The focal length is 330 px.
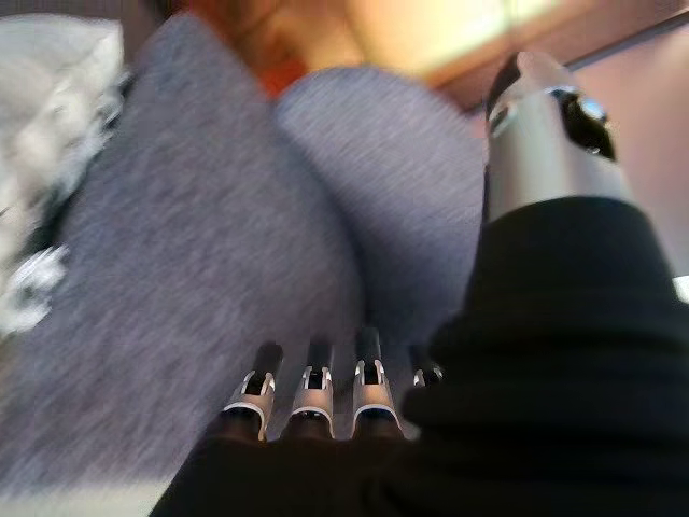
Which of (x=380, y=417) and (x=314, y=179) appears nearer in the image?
(x=380, y=417)

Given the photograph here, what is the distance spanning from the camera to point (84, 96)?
1.221 ft

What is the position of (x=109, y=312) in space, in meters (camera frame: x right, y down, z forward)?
(-0.223, 0.047, 0.315)

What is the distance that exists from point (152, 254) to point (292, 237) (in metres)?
0.25

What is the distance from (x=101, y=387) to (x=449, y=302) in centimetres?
62.1

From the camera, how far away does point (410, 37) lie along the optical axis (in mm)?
1026

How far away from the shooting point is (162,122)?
16.21 inches

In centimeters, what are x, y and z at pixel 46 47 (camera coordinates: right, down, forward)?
(-31.6, -23.0, 34.5)

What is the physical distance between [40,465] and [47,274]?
156 millimetres

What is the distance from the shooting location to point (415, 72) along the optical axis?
43.85 inches

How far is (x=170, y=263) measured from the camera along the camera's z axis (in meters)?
0.37

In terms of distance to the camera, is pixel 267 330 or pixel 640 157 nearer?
pixel 267 330

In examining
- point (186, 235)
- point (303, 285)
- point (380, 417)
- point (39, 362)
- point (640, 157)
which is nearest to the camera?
point (380, 417)

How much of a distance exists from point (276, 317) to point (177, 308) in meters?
0.16

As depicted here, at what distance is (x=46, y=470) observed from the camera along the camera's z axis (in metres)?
0.26

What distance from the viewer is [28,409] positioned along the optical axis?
0.839 feet

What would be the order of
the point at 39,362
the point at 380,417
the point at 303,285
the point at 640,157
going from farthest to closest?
1. the point at 640,157
2. the point at 303,285
3. the point at 39,362
4. the point at 380,417

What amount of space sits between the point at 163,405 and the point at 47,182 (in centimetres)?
25.9

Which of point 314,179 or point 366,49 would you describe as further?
point 366,49

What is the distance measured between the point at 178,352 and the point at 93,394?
8.2cm

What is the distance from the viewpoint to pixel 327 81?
603 mm

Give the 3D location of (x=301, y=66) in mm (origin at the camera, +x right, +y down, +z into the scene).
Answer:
(-137, -661, 1106)

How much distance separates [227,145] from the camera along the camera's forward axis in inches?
19.34
